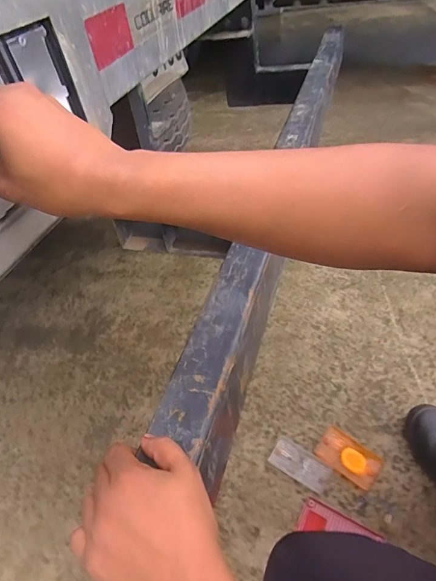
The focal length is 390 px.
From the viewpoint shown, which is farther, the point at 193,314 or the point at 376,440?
the point at 193,314

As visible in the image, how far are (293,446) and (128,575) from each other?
2.090 feet

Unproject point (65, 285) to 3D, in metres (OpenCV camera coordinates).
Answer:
(-0.512, -0.019, 1.286)

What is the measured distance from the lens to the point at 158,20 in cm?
52.9

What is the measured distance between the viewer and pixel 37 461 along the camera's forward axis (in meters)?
0.886

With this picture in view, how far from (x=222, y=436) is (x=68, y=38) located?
0.431 metres

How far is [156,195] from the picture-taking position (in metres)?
0.273

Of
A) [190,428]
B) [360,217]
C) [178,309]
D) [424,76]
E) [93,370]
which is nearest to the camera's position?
[360,217]

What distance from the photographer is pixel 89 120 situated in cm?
40.5

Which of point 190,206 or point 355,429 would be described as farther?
point 355,429

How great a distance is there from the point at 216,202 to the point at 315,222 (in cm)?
7.1

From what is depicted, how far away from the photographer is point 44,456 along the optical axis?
35.16 inches

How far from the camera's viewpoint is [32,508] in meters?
0.819

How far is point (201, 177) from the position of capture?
0.884 feet

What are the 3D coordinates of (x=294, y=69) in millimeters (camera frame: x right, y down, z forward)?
(213, -615, 1070)

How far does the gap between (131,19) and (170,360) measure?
781 millimetres

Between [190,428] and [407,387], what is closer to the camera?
[190,428]

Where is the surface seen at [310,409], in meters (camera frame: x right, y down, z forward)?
(0.214, 0.275, 0.912)

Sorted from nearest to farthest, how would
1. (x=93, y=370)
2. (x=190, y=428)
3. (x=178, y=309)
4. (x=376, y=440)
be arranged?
(x=190, y=428), (x=376, y=440), (x=93, y=370), (x=178, y=309)

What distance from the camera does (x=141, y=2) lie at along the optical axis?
48.6cm

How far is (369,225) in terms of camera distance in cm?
27.2

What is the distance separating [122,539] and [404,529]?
66.5 centimetres

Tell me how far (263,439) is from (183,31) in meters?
0.810
